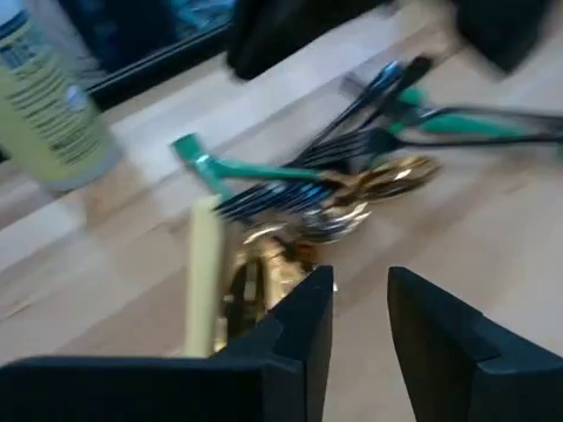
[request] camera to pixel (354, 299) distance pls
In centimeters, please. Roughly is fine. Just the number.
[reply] 19
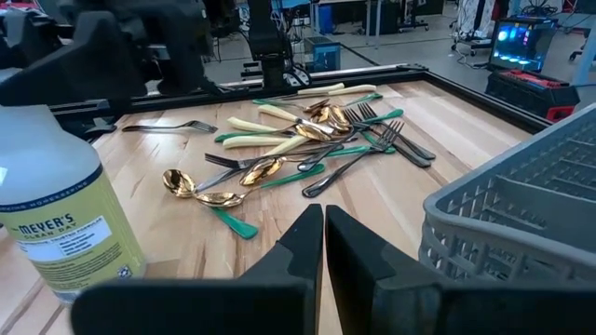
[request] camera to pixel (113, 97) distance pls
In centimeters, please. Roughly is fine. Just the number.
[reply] 21
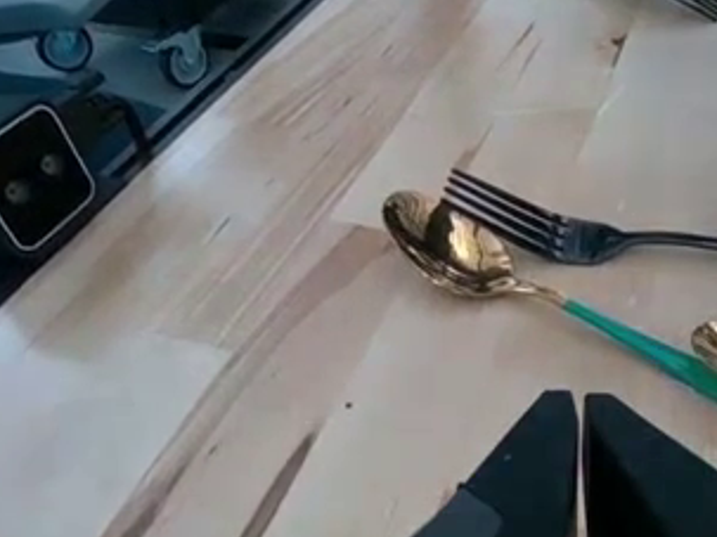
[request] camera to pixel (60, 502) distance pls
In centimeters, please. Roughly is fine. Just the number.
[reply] 24
